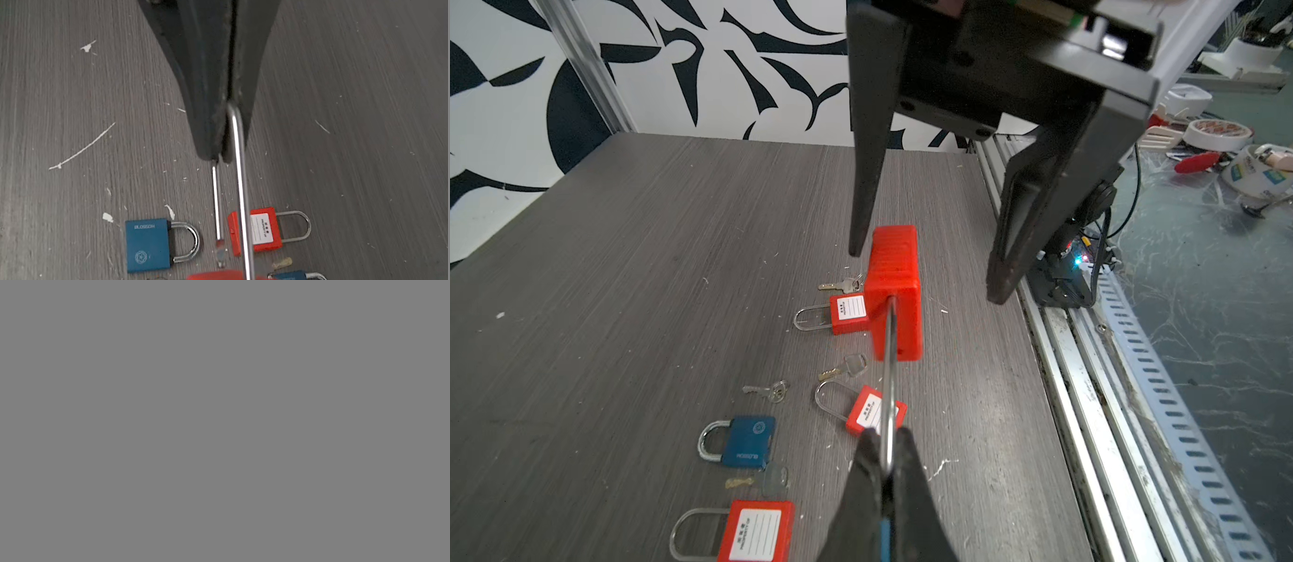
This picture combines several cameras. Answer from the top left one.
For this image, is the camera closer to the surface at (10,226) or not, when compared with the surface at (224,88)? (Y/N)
N
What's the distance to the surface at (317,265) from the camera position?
Maybe 33.2 centimeters.
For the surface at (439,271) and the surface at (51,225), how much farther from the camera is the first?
I'd say 8.0 centimeters.
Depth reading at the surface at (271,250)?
Roughly 32.7 centimeters.
